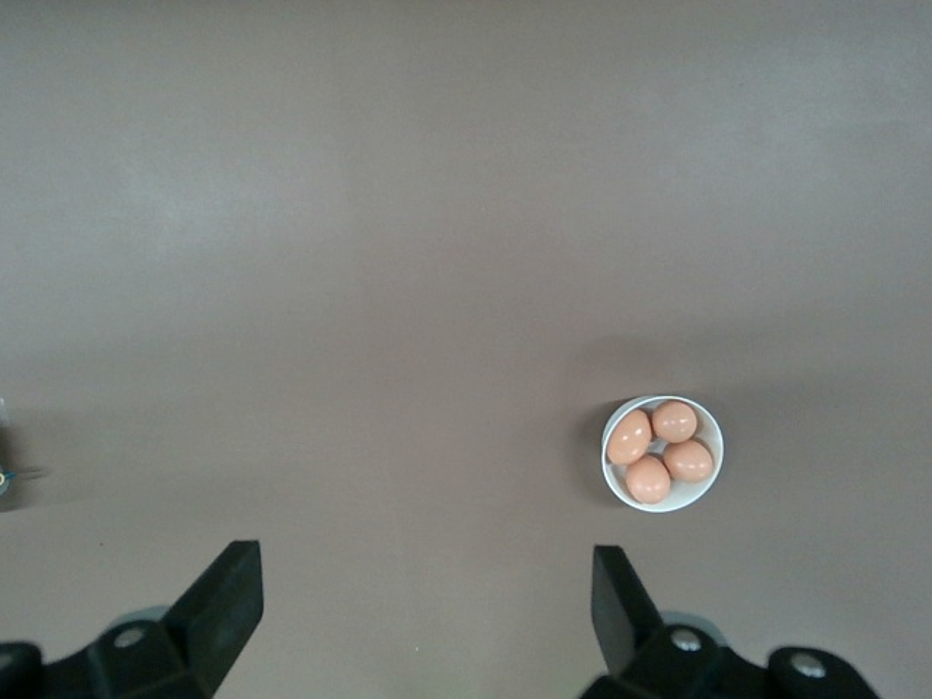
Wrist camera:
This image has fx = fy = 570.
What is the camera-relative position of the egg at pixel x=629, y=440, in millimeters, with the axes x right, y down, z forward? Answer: (153, 85, 539)
